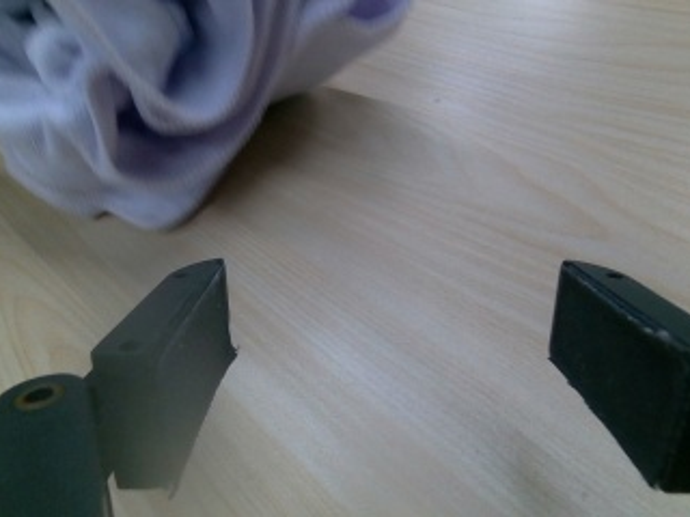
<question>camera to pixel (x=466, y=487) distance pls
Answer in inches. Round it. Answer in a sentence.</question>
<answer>The distance from the camera to pixel (x=466, y=487) is 5 inches.</answer>
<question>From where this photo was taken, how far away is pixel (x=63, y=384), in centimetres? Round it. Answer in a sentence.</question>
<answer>Pixel (x=63, y=384) lies at roughly 6 centimetres from the camera.</answer>
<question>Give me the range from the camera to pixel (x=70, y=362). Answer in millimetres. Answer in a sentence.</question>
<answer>In camera coordinates, pixel (x=70, y=362) has a depth of 186 millimetres.</answer>
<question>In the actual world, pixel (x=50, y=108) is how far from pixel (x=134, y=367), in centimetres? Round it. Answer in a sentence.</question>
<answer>Measured point to point, pixel (x=50, y=108) and pixel (x=134, y=367) are 16 centimetres apart.</answer>
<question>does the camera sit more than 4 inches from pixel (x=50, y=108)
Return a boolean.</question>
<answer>True</answer>
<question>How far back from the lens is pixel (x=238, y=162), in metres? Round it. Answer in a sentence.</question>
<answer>Pixel (x=238, y=162) has a depth from the camera of 0.25 metres.</answer>
